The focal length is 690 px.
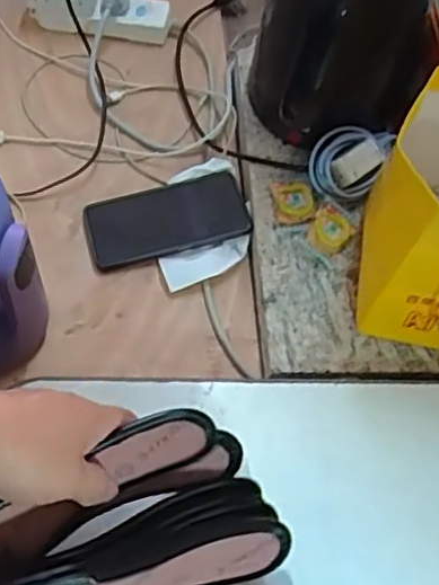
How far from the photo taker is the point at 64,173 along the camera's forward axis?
0.72m

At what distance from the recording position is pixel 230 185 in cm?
71.6

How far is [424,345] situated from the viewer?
647 mm

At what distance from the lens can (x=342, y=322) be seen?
0.65 meters

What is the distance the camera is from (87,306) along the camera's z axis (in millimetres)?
660

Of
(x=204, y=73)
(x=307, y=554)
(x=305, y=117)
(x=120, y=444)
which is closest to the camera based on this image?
(x=120, y=444)

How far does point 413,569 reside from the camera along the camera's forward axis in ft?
1.80

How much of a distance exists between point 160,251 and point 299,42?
0.788 ft

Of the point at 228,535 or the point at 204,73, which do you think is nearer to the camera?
the point at 228,535

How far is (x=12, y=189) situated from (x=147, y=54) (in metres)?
0.25

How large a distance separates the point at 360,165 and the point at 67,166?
1.003ft

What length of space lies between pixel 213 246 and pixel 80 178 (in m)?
0.16

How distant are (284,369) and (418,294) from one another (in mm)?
130

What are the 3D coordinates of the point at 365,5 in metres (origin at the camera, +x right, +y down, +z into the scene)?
(0.117, -0.231, 0.544)

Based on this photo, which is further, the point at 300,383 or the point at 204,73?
the point at 204,73

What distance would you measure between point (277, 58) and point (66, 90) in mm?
260

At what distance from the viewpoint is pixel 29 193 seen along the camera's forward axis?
0.70 meters

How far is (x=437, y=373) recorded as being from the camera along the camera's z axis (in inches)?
25.25

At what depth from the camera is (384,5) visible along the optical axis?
0.57 metres

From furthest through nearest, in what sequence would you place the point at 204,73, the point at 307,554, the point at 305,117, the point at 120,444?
1. the point at 204,73
2. the point at 305,117
3. the point at 307,554
4. the point at 120,444

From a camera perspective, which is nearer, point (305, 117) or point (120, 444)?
point (120, 444)

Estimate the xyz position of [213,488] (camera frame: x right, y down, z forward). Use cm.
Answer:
(-0.5, 13.4, 49.5)

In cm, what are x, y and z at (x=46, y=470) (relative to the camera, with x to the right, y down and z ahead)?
(-9.4, 9.6, 38.2)
